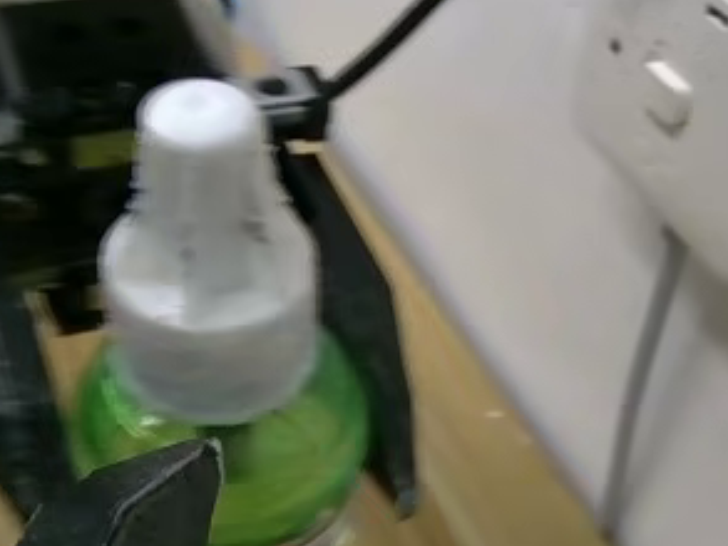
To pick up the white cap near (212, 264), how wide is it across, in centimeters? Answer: around 2.8cm
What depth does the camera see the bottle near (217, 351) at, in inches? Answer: around 5.1in
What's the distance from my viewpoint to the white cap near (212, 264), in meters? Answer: around 0.123m
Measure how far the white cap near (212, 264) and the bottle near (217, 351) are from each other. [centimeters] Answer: around 1.2cm
